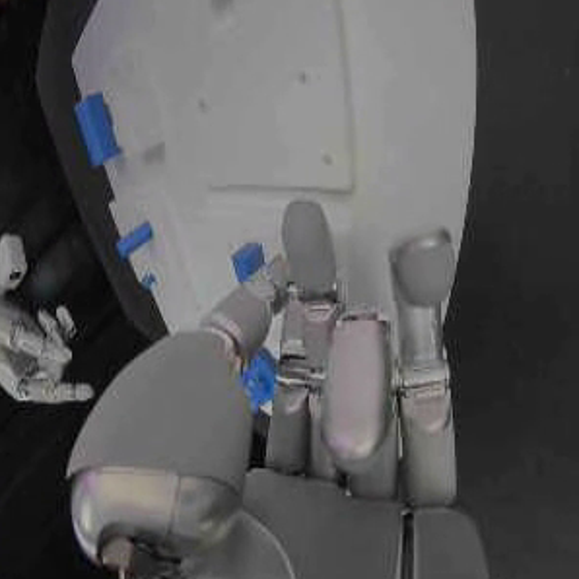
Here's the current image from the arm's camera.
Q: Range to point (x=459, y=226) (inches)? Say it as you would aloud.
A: four inches
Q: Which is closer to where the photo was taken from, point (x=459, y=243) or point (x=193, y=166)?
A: point (x=459, y=243)
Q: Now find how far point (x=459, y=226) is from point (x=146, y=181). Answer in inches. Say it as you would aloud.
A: ten inches
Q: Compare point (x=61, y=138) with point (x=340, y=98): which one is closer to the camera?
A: point (x=340, y=98)
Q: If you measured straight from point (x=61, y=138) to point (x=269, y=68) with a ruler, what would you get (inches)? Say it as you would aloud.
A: twenty-two inches
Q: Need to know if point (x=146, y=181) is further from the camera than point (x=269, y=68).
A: yep
